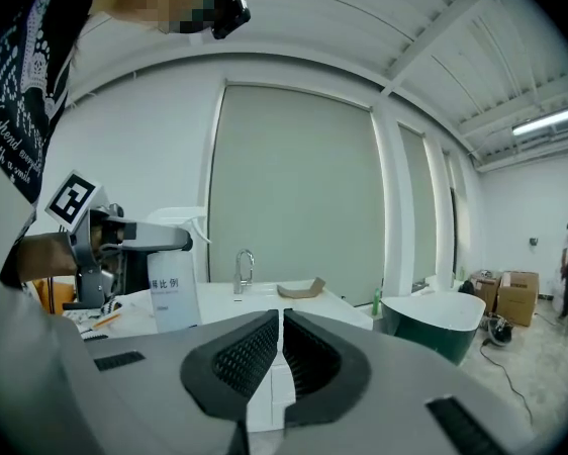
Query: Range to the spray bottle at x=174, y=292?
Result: ~5.7 inches
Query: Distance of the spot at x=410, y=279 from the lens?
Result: ~45.2 inches
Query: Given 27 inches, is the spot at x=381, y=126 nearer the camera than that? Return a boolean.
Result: False
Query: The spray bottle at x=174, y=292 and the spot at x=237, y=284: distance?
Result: ~27.5 inches
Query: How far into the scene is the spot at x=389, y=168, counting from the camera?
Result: ~48.8 inches
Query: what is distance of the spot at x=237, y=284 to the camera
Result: ~31.1 inches
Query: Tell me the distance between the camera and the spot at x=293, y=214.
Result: ~44.6 inches
